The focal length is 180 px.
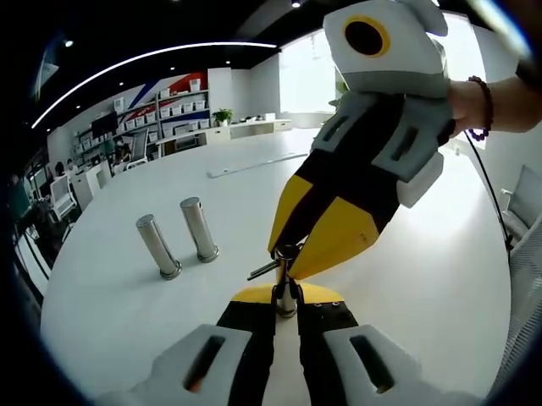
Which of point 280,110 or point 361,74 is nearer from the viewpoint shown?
point 361,74

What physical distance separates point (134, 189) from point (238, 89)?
556.7 centimetres

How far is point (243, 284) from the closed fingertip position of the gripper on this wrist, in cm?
5.0

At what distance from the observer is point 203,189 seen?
0.336m

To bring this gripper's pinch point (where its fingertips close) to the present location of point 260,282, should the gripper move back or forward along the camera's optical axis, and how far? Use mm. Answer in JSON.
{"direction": "forward", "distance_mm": 32}

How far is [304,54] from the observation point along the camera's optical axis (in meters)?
2.737

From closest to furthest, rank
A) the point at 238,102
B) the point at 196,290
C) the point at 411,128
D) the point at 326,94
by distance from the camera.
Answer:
the point at 411,128
the point at 196,290
the point at 326,94
the point at 238,102

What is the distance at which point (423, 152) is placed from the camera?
63 mm

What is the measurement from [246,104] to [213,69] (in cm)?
162.9

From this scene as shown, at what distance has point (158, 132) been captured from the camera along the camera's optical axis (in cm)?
369.7

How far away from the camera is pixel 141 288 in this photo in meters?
0.126

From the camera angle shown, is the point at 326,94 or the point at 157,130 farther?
the point at 157,130

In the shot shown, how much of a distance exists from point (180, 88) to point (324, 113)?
4.237 meters

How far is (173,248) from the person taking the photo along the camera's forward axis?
18.4cm

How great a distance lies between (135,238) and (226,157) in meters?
0.416

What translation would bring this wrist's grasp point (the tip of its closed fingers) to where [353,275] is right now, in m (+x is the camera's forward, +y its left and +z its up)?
(0.032, -0.061, -0.005)

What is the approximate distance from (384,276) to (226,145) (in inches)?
32.45

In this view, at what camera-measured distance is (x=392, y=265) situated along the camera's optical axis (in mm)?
151

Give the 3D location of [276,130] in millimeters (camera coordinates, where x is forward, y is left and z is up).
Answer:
(3086, 124, 1386)

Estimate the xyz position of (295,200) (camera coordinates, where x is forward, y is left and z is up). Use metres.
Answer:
(0.101, -0.007, 0.003)

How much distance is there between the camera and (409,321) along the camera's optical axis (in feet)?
0.308

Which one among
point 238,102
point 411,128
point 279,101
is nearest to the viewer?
point 411,128

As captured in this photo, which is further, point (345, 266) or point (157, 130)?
point (157, 130)

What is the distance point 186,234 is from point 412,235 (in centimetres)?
29.2

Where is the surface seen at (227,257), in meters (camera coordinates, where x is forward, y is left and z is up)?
(0.175, 0.058, -0.054)

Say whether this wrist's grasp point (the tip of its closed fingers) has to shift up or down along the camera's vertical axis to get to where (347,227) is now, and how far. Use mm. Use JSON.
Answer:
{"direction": "up", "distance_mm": 49}

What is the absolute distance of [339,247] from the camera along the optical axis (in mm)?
76
